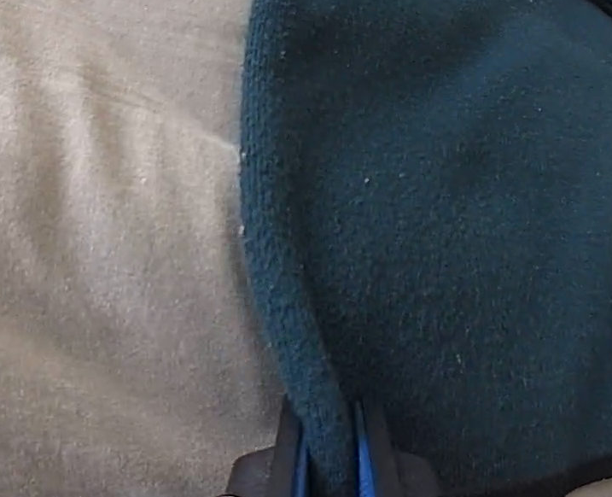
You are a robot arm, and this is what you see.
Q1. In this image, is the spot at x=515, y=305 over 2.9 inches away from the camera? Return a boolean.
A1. true

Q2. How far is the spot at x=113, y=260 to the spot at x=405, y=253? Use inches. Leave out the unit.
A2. 3.3

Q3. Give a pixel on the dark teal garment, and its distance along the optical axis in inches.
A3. x=481, y=128, 7.7 inches

